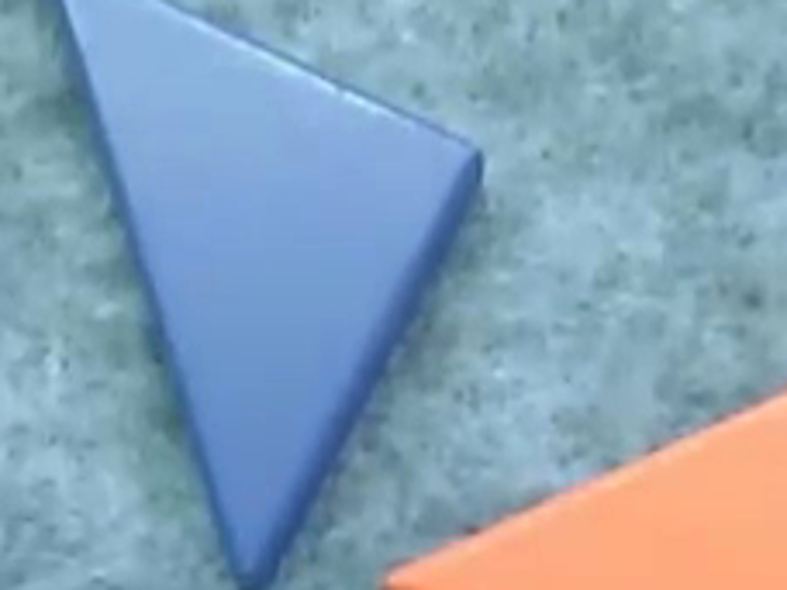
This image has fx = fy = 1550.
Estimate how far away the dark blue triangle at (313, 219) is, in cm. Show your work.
Physical size ≈ 3.3 cm
Opposite edges: (139, 275), (481, 167)
Size in pixels = √((481 − 139)² + (275 − 167)²) = 359 px
Distance = focal length × physical size / size in pixels = 1550 × 3.3 / 359 = 14.2 cm
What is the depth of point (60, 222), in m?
0.152
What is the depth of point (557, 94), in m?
0.153
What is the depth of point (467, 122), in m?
0.153
